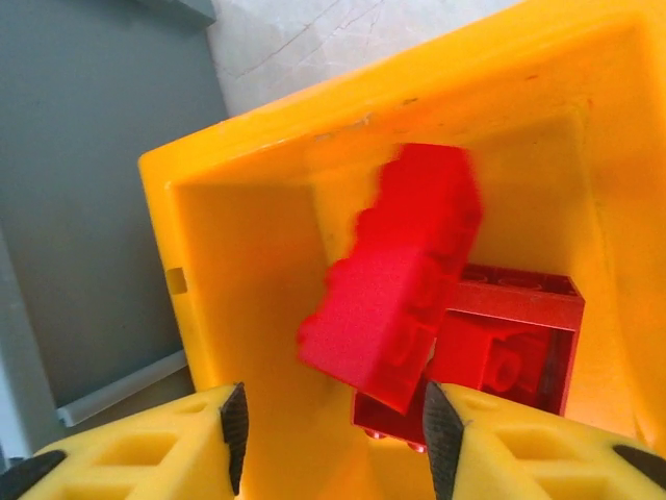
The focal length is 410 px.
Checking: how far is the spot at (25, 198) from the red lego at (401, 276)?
about 91 mm

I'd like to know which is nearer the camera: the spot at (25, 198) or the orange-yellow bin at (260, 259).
the spot at (25, 198)

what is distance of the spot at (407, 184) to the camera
about 112 mm

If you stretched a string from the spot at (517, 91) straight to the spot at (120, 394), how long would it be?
about 113 mm

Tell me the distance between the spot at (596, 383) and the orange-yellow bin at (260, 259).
about 119 mm

